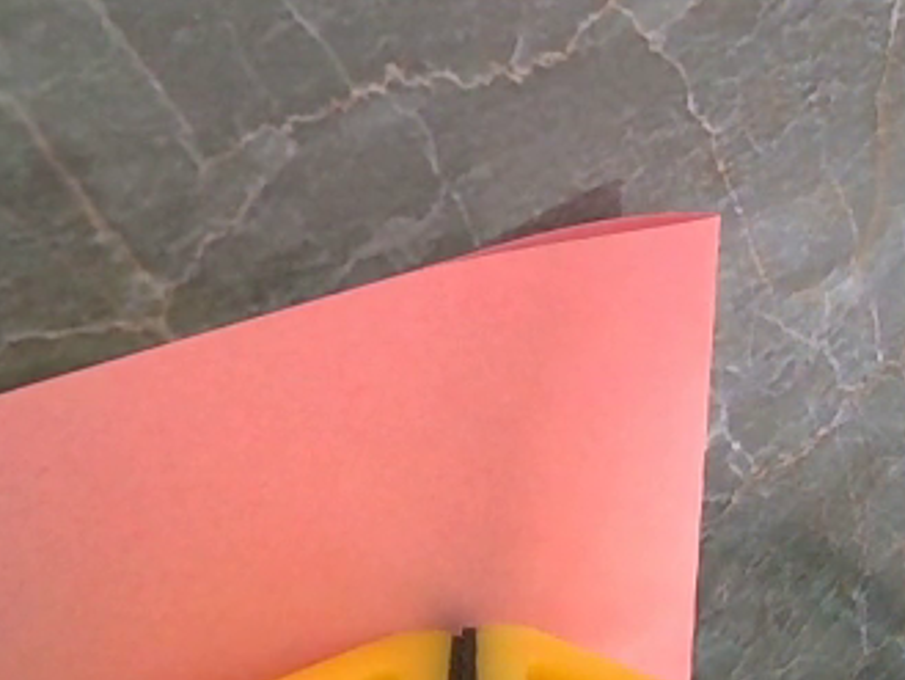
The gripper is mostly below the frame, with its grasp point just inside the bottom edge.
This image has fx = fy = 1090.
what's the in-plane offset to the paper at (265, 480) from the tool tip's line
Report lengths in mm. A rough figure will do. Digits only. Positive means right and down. [-13, -27]
